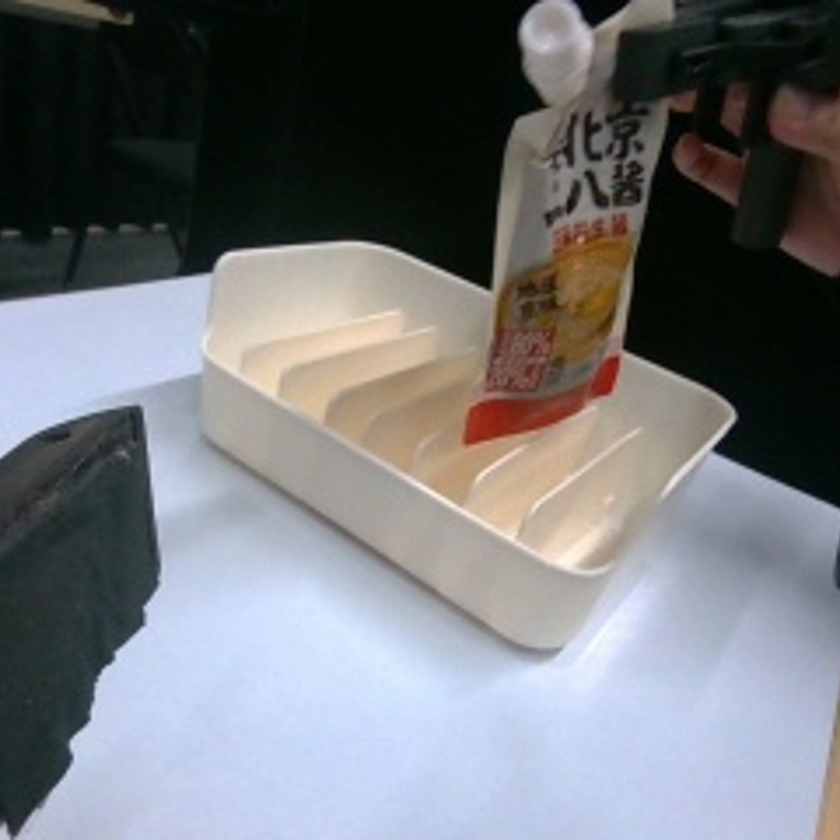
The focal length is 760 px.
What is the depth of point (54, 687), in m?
0.068
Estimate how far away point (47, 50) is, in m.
1.989
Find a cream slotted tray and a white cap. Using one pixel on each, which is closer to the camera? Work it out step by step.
Cream slotted tray: at (348, 327), depth ~ 40.3 cm
White cap: at (554, 61), depth ~ 22.7 cm
Comparison: 22.7 < 40.3
Closer: white cap
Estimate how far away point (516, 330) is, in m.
0.287
